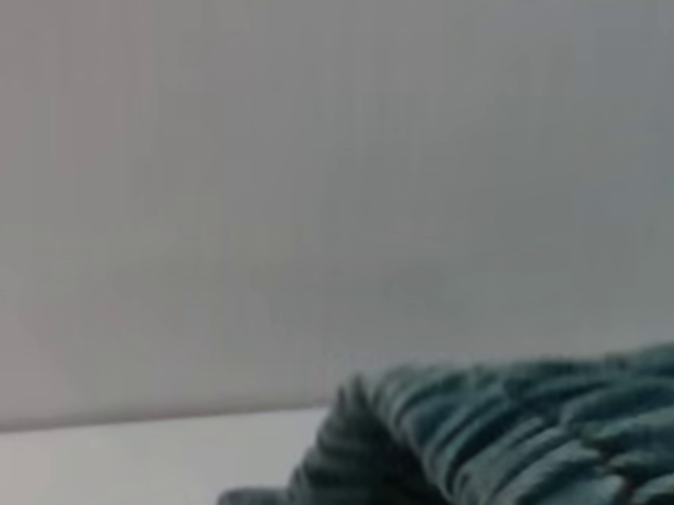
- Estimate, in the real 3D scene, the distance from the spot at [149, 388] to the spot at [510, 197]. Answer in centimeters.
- 10.1 cm.
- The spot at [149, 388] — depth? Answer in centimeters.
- 31.1 cm.
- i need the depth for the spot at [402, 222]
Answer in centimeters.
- 29.2 cm.
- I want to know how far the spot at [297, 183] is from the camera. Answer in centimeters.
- 28.0 cm.
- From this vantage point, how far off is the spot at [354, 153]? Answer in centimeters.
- 27.7 cm.
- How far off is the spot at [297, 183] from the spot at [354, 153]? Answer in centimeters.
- 1.5 cm.
